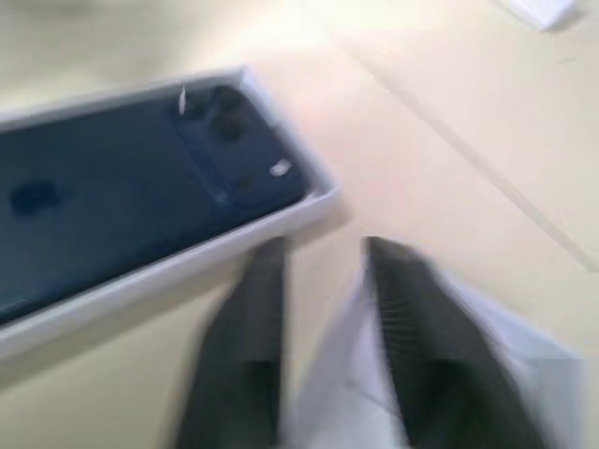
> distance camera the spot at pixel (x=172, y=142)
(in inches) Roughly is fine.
7
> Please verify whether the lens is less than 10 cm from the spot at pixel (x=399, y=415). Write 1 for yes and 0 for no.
1
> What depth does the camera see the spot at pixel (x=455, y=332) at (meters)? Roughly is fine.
0.06
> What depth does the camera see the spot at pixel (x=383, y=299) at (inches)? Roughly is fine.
3
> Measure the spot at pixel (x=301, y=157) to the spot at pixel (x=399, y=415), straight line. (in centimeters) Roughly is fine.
15
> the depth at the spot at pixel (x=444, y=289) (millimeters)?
74
